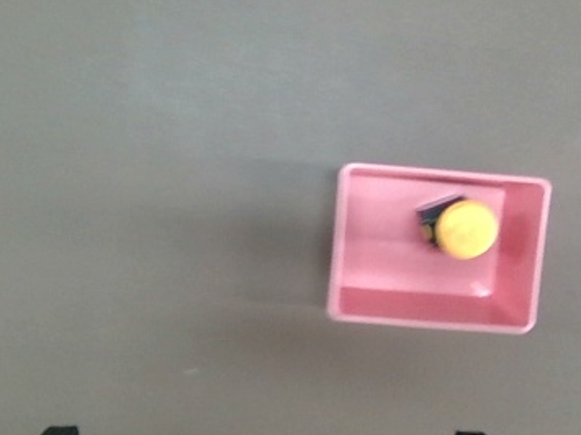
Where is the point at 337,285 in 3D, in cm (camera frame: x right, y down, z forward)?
(3.5, 4.9, 45.6)

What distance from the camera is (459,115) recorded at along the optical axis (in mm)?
488

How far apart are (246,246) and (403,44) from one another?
19.7 centimetres

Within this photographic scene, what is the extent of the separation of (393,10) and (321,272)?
21.0 centimetres

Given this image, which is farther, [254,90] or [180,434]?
[180,434]

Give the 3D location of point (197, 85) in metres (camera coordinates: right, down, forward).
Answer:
(-0.071, -0.101, 0.486)

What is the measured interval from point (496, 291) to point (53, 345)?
0.354 meters

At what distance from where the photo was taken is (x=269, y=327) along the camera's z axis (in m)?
0.508

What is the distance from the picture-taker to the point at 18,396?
515 millimetres

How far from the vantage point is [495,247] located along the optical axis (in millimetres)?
495

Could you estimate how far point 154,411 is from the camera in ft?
1.693

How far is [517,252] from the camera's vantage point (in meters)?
0.460

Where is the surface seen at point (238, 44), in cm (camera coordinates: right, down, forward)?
(-3.9, -13.1, 48.3)

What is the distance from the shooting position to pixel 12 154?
0.492 meters

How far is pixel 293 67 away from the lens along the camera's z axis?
484 mm

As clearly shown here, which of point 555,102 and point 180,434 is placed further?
point 180,434

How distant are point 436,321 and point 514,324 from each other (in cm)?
5.7

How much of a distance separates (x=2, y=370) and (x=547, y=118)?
476mm

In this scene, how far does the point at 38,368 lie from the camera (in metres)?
0.512

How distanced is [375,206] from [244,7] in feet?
0.597
